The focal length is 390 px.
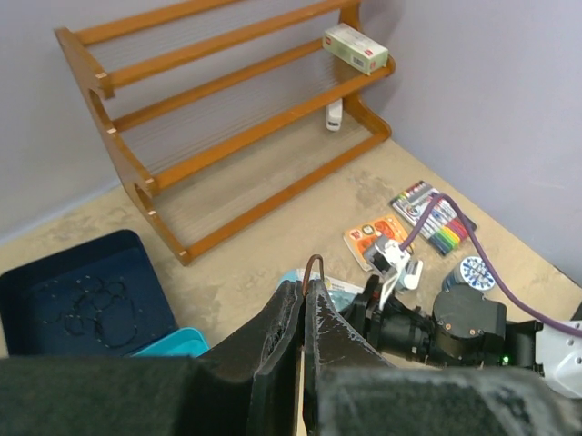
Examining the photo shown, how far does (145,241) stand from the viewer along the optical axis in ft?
2.16

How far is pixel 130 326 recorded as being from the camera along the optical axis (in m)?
0.58

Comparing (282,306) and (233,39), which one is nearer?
(282,306)

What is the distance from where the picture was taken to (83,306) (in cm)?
58.9

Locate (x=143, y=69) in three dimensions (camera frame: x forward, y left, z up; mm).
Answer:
(449, 163, 165)

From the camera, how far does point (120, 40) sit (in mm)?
497

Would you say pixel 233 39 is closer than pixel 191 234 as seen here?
Yes

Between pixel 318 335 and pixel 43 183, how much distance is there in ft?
2.16

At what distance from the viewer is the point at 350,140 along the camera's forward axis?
823mm

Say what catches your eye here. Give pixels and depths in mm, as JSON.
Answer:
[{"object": "dark blue tray", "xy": [25, 282], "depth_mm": 584}]

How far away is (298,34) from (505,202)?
1.681 ft

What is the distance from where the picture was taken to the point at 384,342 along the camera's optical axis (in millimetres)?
443

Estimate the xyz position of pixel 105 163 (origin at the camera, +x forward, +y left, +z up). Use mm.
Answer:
(672, 303, 89)

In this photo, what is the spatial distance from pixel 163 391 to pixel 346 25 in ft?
2.61

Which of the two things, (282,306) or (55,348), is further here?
(55,348)

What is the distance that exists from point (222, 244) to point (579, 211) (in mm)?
620

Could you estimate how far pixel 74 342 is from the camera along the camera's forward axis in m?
0.56

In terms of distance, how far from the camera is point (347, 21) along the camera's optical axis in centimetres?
73.5
